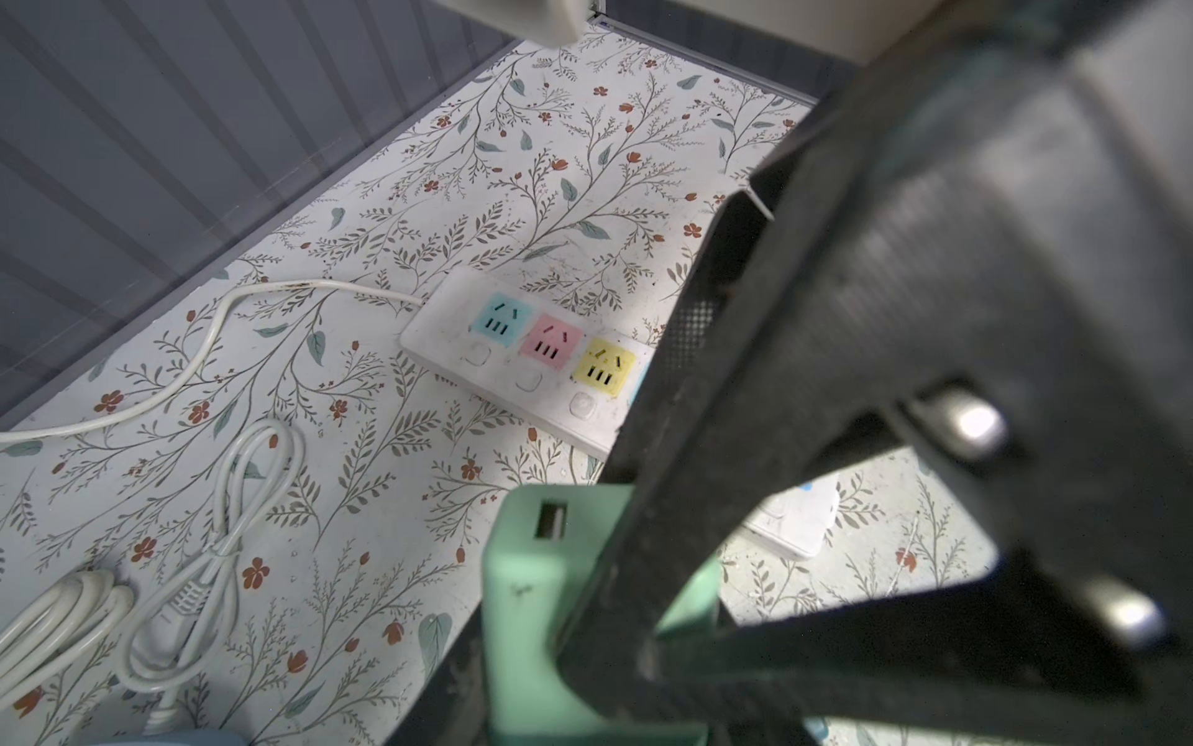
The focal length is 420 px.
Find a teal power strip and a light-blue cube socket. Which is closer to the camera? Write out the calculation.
Teal power strip: at (553, 526), depth ≈ 7.5 cm
Light-blue cube socket: at (503, 319), depth ≈ 30.6 cm
Compare the depths: 7.5 < 30.6
Closer to the camera: teal power strip
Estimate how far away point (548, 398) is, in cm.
27.8
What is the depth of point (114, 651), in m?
0.239
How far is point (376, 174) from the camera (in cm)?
42.1
